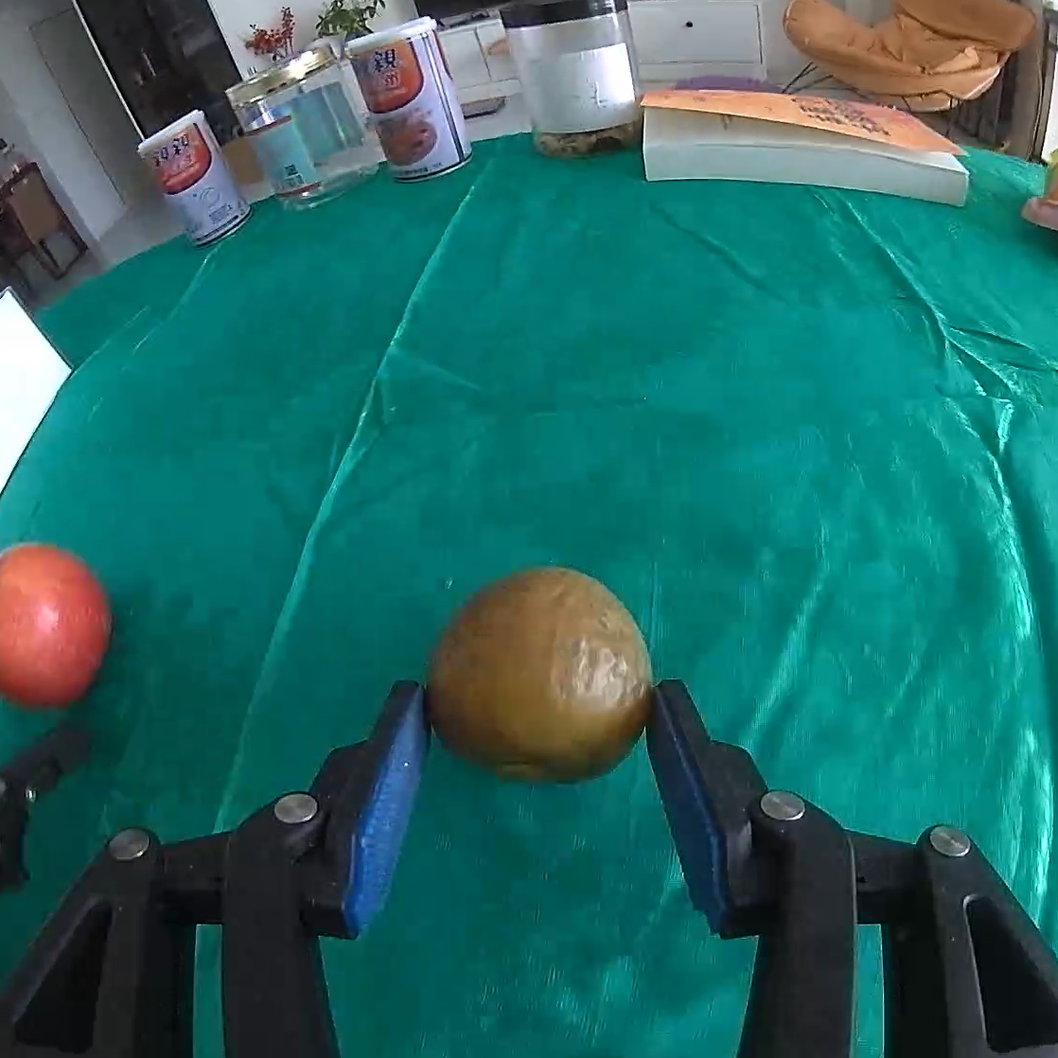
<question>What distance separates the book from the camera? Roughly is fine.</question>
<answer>264 millimetres.</answer>
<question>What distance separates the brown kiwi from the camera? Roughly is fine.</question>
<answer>112 millimetres.</answer>
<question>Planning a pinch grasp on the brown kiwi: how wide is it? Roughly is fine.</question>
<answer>49 millimetres.</answer>
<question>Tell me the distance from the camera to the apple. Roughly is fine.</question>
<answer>157 millimetres.</answer>
